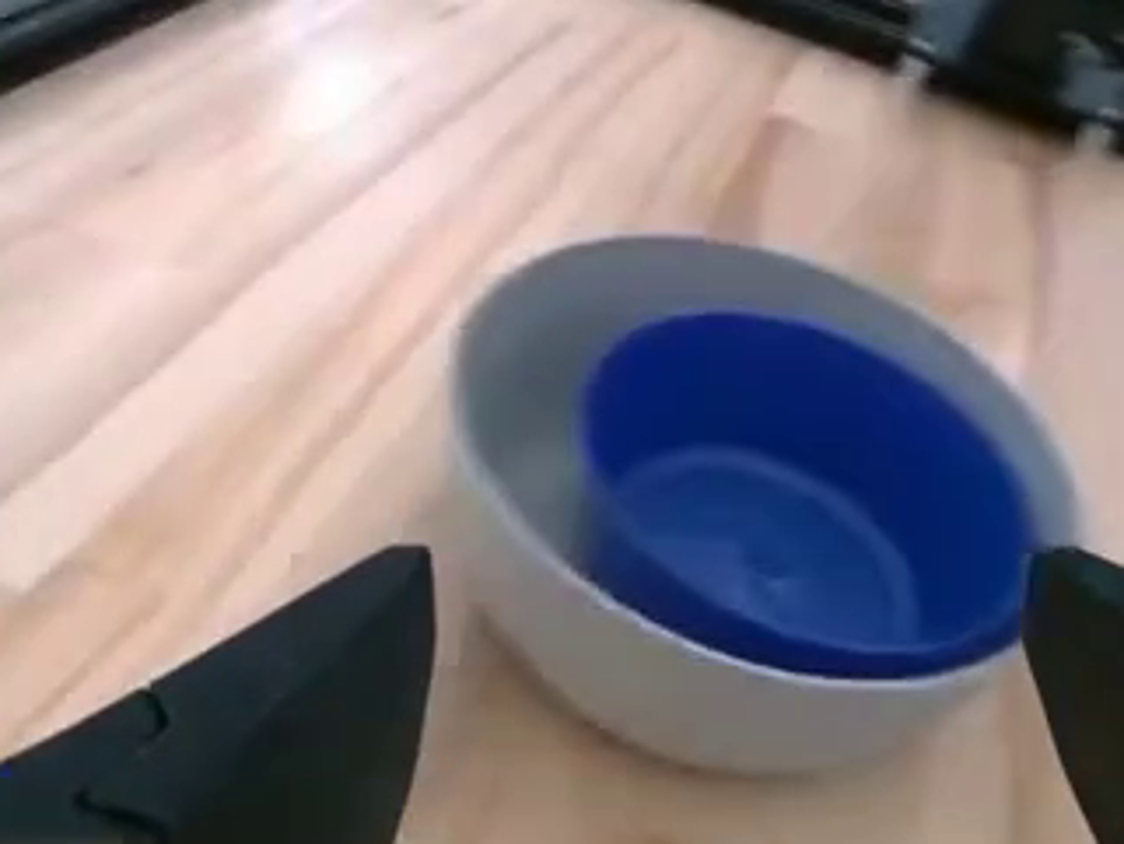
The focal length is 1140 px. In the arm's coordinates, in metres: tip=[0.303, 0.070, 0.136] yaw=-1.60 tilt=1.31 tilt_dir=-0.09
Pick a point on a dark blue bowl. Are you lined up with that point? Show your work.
Dark blue bowl: pixel (800, 488)
Spot straight below the gripper: below the picture
Offset right in the picture ≈ 0.070 m
Offset up in the picture ≈ 0.186 m
Picture right, in the arm's axes = (cos(yaw), sin(yaw)) = (cos(-1.60), sin(-1.60)) = (-0.029, -1.000)
Picture up, in the arm's axes = (-sin(yaw), cos(yaw)) = (1.000, -0.029)
Move = offset right × picture right + offset up × picture up = 0.070 × (-0.029, -1.000) + 0.186 × (1.000, -0.029) = (0.184, -0.075) m
Goal = tip + move = (0.303, 0.070) + (0.184, -0.075) = (0.487, -0.005) m
Distance to move = √(0.184² + (-0.075)²) = 0.199 m
Lined up (within 0.02 m)? 0.199 ≥ 0.02, so no
